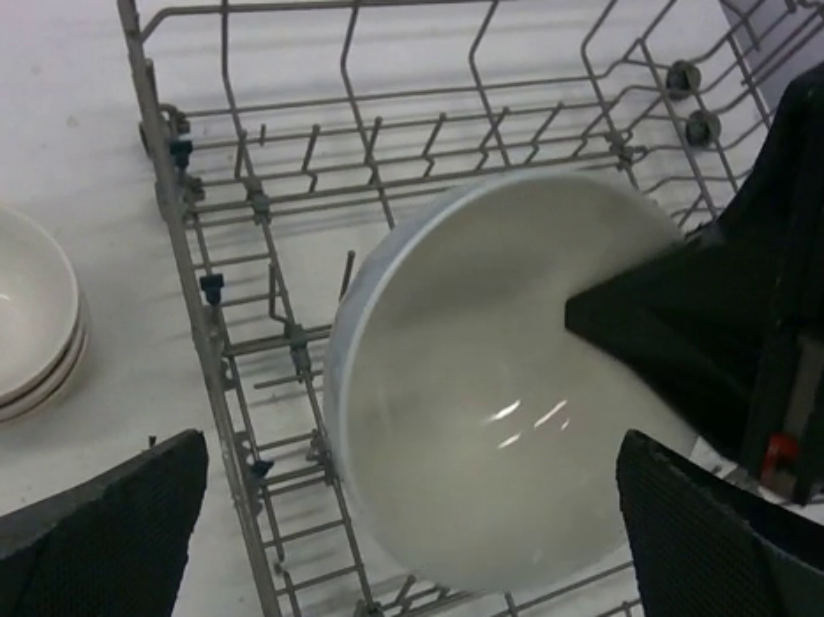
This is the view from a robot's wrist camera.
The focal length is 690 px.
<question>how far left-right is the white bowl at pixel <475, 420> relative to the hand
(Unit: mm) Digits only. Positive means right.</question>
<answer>19</answer>
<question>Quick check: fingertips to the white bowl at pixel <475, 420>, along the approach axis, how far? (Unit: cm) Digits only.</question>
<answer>5.6</answer>
